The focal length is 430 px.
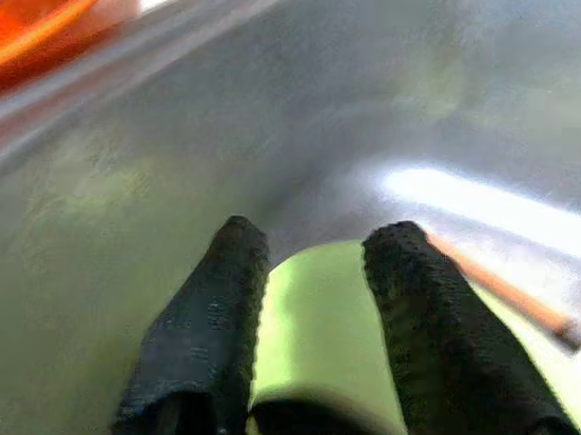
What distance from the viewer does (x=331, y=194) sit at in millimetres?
305

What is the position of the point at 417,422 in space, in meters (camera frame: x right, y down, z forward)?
(0.020, 0.033, 0.069)

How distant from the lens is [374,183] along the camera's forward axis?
1.018 feet

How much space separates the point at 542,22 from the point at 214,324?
0.841 feet

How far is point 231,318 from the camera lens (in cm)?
6.5

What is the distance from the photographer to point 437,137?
29.0 centimetres

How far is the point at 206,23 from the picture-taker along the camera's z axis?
0.198 meters

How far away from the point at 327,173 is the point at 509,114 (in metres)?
0.123

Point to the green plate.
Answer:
(313, 317)

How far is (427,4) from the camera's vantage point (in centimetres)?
24.4

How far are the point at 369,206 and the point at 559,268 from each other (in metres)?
0.132

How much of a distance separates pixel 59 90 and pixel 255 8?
0.109 meters

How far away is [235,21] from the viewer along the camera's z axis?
0.204 m

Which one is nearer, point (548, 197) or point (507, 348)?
point (507, 348)

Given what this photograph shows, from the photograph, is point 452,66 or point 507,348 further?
point 452,66

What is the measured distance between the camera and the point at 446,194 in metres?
0.305

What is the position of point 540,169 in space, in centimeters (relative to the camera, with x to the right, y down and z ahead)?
(16.5, -3.2, 27.7)

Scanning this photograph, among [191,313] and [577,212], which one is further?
[577,212]
